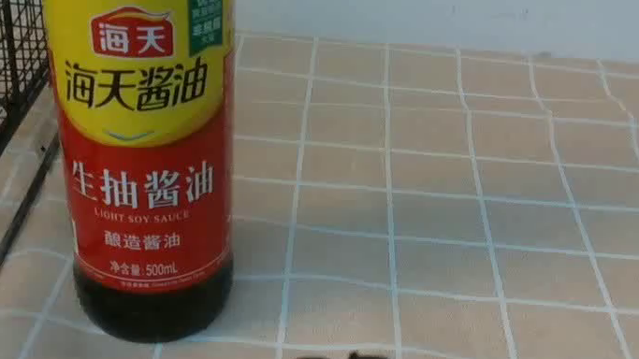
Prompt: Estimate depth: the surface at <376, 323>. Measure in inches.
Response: 14.9 inches

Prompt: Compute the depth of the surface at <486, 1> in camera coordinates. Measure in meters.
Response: 0.577 meters

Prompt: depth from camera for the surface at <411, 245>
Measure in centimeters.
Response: 42.5 centimeters

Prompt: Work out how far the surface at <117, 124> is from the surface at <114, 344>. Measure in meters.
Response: 0.111 meters

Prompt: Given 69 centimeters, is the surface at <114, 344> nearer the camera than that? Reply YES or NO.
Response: YES

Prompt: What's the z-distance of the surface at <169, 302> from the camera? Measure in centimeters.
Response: 34.4 centimeters

